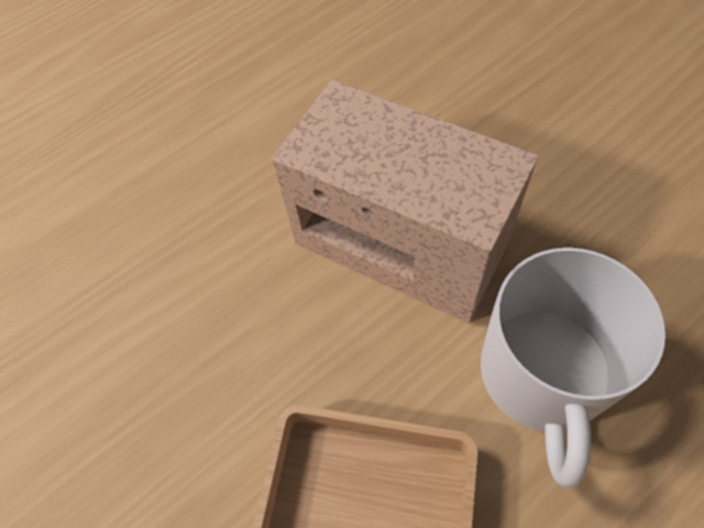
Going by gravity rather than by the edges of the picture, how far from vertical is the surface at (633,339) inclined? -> ~2 degrees
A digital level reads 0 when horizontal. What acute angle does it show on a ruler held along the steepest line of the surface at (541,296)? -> ~88 degrees
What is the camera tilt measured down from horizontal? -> ~61 degrees
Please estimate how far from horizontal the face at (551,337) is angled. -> ~0 degrees
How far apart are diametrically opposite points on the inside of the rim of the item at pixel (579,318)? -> ~3 inches
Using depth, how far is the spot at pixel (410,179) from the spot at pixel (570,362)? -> ~6 inches
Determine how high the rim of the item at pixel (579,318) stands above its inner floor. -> ~3 inches
